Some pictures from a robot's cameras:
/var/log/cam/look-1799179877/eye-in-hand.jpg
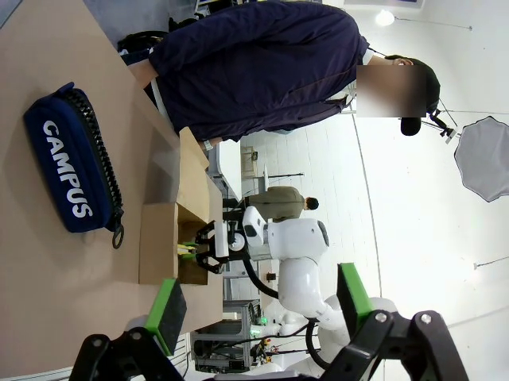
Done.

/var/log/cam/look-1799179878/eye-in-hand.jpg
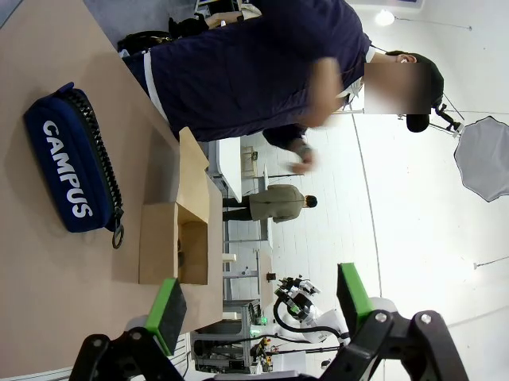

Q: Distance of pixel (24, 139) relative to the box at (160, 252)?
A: about 15 in
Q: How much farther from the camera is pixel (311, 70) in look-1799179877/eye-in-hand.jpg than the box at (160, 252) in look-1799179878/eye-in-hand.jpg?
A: 7 in
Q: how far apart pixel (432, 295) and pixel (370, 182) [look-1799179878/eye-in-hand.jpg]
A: about 81 in
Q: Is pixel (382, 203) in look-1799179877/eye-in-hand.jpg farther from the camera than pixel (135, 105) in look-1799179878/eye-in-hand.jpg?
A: yes
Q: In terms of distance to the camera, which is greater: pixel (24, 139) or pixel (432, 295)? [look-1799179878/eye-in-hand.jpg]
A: pixel (432, 295)
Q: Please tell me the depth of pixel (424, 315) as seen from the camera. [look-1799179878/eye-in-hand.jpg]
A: about 4 in
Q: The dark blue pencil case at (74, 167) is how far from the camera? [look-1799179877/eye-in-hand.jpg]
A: about 13 in
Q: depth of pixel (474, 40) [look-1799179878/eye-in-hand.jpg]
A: about 136 in
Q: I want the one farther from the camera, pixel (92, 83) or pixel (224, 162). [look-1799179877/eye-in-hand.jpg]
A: pixel (224, 162)
